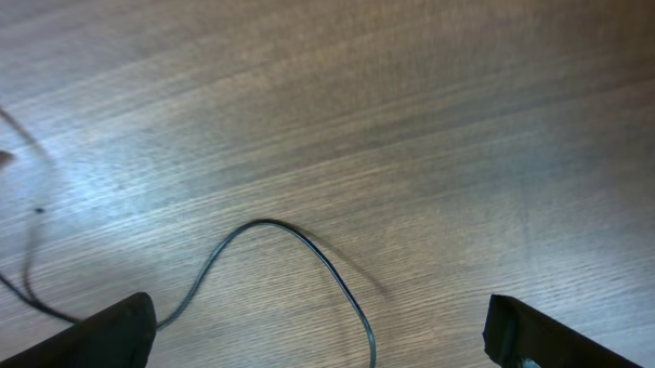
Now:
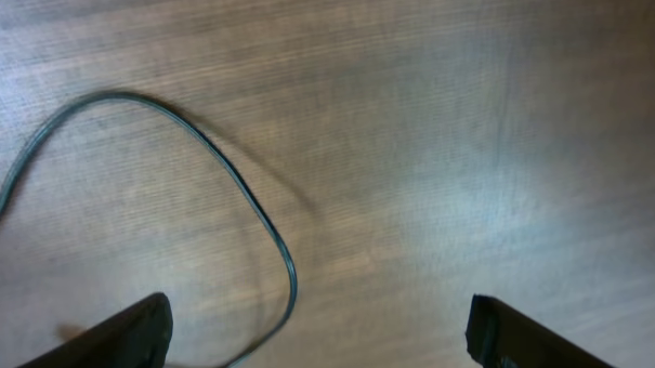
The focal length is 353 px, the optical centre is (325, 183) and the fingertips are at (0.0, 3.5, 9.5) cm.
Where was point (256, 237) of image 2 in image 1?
[345, 313]
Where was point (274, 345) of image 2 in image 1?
out of view
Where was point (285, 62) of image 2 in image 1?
[362, 197]
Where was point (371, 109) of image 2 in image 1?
[422, 222]
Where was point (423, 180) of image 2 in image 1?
[469, 270]
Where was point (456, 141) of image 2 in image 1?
[490, 241]
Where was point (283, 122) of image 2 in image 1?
[361, 232]
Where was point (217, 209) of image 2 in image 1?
[318, 293]
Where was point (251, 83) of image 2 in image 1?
[341, 211]
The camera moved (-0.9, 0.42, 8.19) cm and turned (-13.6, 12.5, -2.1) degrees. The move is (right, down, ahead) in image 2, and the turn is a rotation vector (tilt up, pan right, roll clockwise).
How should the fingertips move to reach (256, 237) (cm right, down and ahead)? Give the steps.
In image 1: (345, 313)
Lens distortion: small, but the shift is too small to rely on once the turn is undone
Depth ≈ 17.9 cm
Right of the camera = (x − centre x) × depth ÷ focal length = (256 − 325) × 17.9 ÷ 353 = -3.5 cm
Down from the camera = (y − centre y) × depth ÷ focal length = (237 − 183) × 17.9 ÷ 353 = 2.7 cm
Offset = (right, down, depth) − fingertips = (-3.5, 2.7, 17.9) − (0.0, 3.5, 9.5) = (-3.5, -0.8, 8.4) cm
Would the fingertips close on that exact spot? no
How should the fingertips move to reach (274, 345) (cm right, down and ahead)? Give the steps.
In image 1: out of view, so can't triangulate
Depth ≈ 21.4 cm
Right of the camera = (x − centre x) × depth ÷ focal length = (274 − 325) × 21.4 ÷ 353 = -3.1 cm
Down from the camera = (y − centre y) × depth ÷ focal length = (345 − 183) × 21.4 ÷ 353 = 9.8 cm
Offset = (right, down, depth) − fingertips = (-3.1, 9.8, 21.4) − (0.0, 3.5, 9.5) = (-3.1, 6.3, 11.9) cm
Would the fingertips close on that exact spot? no
